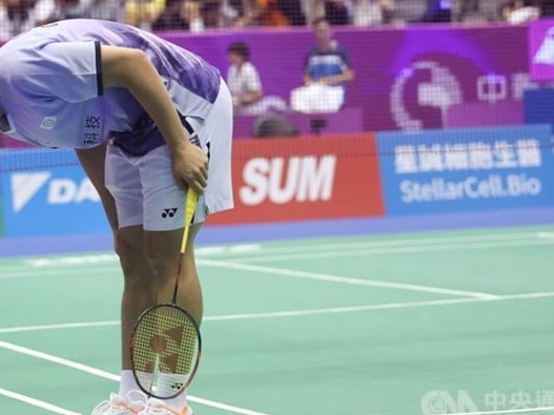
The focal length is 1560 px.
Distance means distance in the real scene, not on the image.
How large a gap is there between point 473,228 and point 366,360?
292 inches

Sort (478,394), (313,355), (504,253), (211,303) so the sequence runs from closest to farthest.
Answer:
1. (478,394)
2. (313,355)
3. (211,303)
4. (504,253)

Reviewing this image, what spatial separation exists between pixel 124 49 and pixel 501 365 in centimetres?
329

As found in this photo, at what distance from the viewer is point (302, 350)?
9091 mm

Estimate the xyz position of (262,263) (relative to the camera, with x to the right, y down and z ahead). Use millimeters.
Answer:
(-127, 481, 13487)

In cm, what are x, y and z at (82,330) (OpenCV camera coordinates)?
(-125, 79, 999)

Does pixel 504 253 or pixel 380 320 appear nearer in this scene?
pixel 380 320

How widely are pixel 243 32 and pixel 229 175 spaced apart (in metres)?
9.31

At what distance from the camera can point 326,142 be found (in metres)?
15.7

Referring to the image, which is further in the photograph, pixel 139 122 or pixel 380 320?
pixel 380 320

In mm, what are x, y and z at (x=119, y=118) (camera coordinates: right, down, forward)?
(-634, -359, 6263)

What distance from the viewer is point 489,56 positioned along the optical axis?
16662 millimetres

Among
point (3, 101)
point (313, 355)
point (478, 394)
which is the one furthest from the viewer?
point (313, 355)

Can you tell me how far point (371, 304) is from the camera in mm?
10993

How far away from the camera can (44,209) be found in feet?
50.4

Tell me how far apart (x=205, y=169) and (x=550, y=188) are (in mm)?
11656

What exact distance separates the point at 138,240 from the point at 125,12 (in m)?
9.79

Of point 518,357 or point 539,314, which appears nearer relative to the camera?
point 518,357

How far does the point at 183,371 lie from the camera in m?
6.29

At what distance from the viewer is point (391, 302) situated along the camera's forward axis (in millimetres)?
11082

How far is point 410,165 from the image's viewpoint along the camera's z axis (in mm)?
16519

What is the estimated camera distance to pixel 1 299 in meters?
11.5

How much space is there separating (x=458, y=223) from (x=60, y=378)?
8729 mm
